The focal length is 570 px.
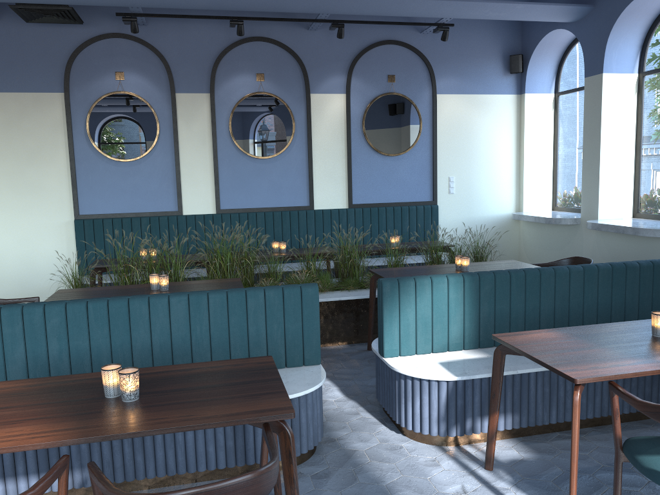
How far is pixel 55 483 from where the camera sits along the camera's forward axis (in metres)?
2.84

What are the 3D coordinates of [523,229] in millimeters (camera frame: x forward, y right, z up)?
(8345, 2818, 268)

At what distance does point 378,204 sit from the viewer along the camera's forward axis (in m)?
7.90

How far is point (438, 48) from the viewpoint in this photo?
7.86 metres

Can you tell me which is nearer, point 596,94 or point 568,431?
point 568,431

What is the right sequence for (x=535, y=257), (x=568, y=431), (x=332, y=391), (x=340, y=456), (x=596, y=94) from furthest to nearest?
(x=535, y=257)
(x=596, y=94)
(x=332, y=391)
(x=568, y=431)
(x=340, y=456)

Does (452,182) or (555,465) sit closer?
(555,465)

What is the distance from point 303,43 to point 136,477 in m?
5.96

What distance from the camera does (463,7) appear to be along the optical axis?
6352mm

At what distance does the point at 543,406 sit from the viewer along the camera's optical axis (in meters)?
3.43

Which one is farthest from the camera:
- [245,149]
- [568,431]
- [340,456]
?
[245,149]

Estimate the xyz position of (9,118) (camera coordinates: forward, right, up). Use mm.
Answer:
(6789, -3809, 1535)

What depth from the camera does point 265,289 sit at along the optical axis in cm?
341

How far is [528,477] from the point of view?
9.89 feet

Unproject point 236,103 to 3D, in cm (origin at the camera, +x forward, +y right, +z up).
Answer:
(735, -121, 185)

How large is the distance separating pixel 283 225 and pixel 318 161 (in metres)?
0.97

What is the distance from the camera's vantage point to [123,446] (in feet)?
9.55

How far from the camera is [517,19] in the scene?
6.80 m

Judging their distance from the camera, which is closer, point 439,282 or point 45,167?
point 439,282

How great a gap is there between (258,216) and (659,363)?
5620 millimetres

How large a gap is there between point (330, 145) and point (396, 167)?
3.23 ft

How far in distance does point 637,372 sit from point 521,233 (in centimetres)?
624

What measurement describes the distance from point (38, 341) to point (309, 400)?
1.52 metres
